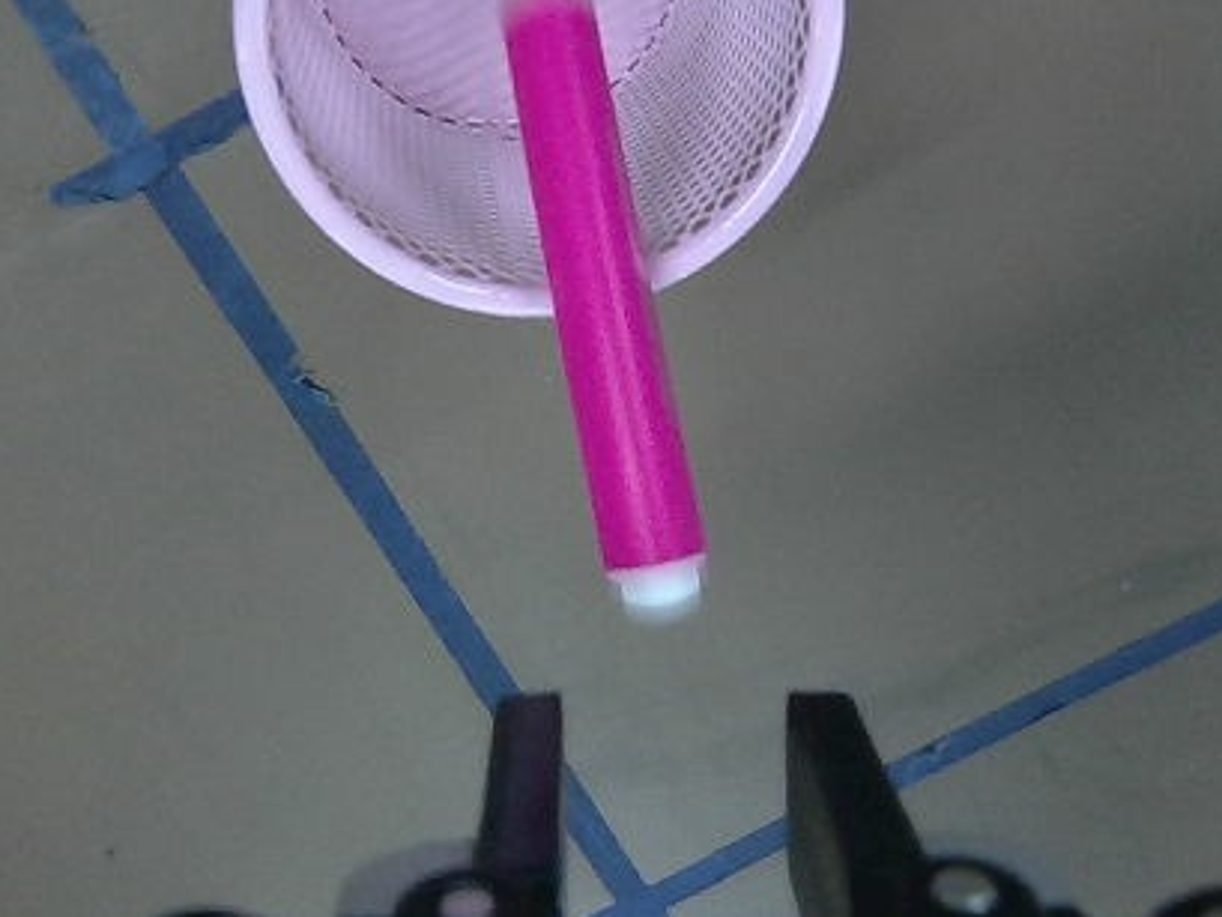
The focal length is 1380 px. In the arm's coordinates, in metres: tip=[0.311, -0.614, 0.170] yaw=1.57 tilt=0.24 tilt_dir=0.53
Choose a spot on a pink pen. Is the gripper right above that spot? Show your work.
Pink pen: pixel (643, 497)
Spot straight below the gripper: (536, 317)
Error right in the image ≈ 0.002 m
Error up in the image ≈ 0.020 m (measured parallel to the ground, though from here the point appears below the landing spot)
Image right, in the arm's axes = (cos(yaw), sin(yaw)) = (cos(1.57), sin(1.57)) = (0.001, 1.000)
Image up, in the arm's axes = (-sin(yaw), cos(yaw)) = (-1.000, 0.001)
Move = error right × image right + error up × image up = 0.002 × (0.001, 1.000) + 0.020 × (-1.000, 0.001) = (-0.020, 0.002) m
Target = tip + move = (0.311, -0.614) + (-0.020, 0.002) = (0.291, -0.612) m
Length of the move = √((-0.020)² + 0.002²) = 0.02010 m
Lined up (within 0.02 m)? 0.02010 ≥ 0.02, so no
